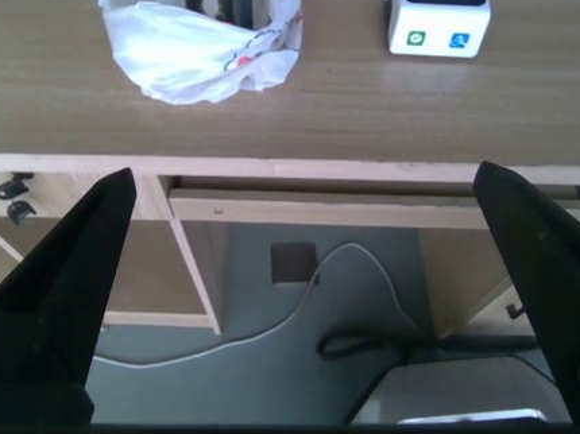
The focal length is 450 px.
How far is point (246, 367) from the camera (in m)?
0.977
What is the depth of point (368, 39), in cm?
50.3
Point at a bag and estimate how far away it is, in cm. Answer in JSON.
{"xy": [190, 57], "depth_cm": 40.5}
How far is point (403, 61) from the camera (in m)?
0.483
